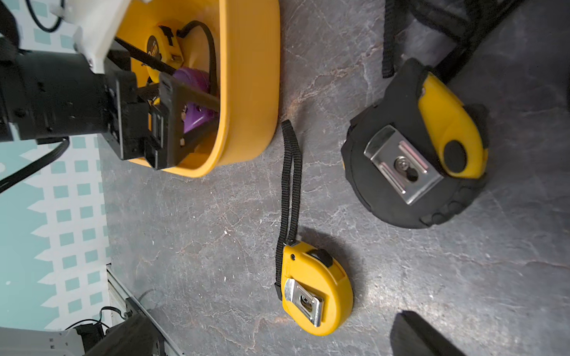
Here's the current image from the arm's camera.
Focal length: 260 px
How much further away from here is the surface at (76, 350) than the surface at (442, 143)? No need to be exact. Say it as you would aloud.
Ten inches
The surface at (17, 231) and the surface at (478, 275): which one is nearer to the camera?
The surface at (478, 275)
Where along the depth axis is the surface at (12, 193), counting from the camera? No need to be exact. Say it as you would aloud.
Twenty-three inches
